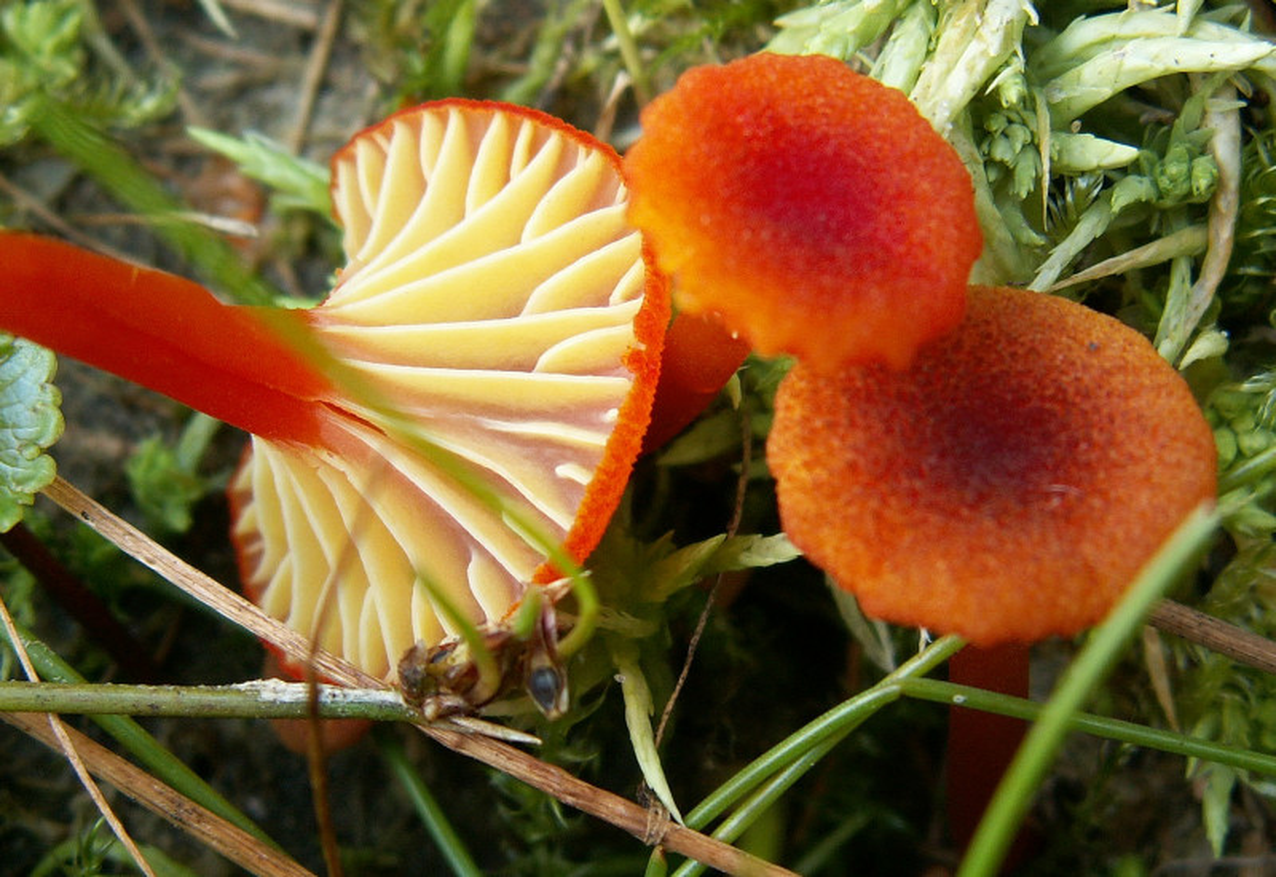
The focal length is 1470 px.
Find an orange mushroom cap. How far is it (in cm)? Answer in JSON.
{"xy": [474, 373], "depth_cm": 6.2}
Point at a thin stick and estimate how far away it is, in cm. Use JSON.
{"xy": [720, 576], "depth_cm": 7.1}
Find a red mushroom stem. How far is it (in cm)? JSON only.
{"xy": [981, 732], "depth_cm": 6.7}
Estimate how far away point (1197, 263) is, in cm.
7.0
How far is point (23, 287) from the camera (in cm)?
5.6
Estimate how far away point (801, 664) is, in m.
0.083
